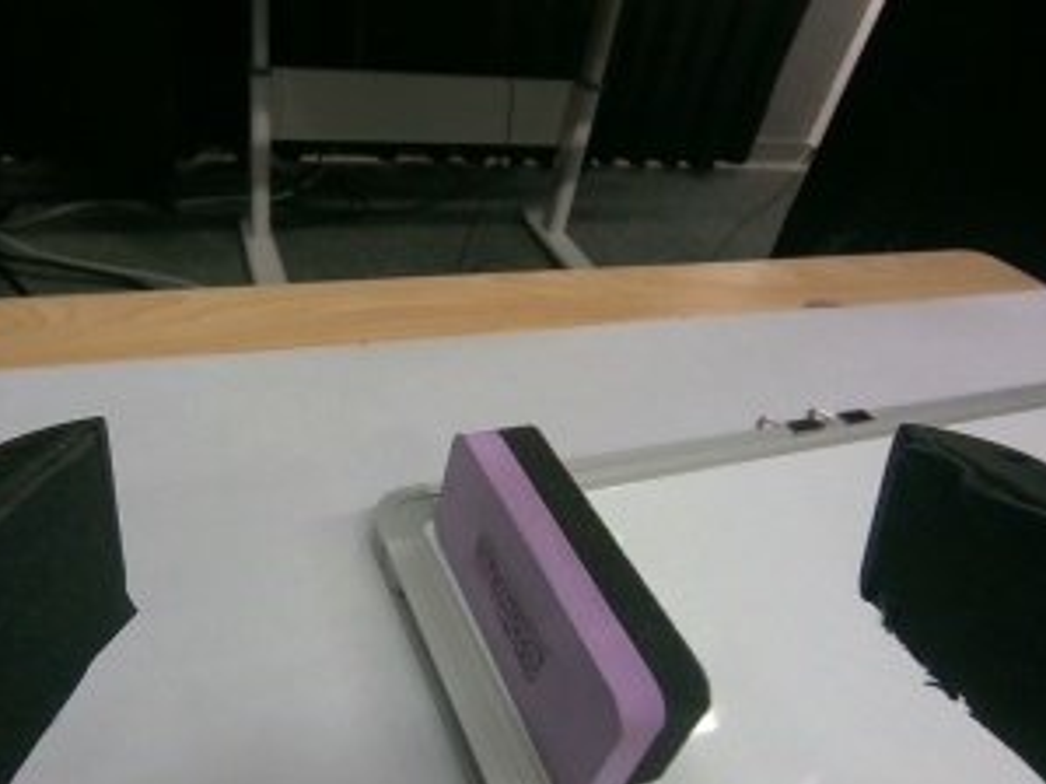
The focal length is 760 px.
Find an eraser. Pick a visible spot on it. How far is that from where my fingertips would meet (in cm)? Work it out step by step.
Where the fingertips would meet: pixel (484, 471), depth ≈ 11.4 cm
Eraser: pixel (596, 663), depth ≈ 18.7 cm
Forward = object depth - fingertip depth = 18.7 - 11.4 = 7.3 cm
Right of the fingertips ≈ 3.4 cm
Down from the fingertips ≈ 5.2 cm
Distance = √(forward² + right² + down²) = √(7.3² + 3.4² + 5.2²) = 9.6 cm
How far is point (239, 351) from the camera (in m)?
0.374
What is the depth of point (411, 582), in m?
0.260
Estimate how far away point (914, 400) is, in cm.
41.0
